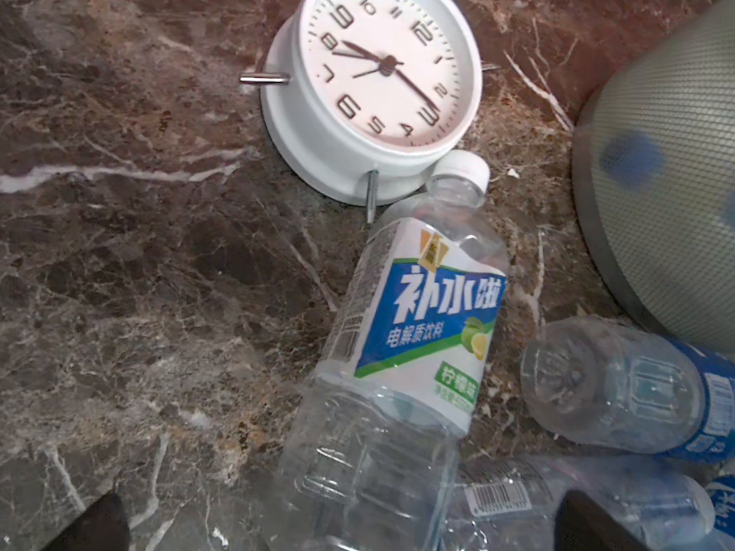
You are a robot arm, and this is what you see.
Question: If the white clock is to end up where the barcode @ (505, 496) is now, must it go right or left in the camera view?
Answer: right

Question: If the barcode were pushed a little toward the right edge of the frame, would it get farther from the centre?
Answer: yes

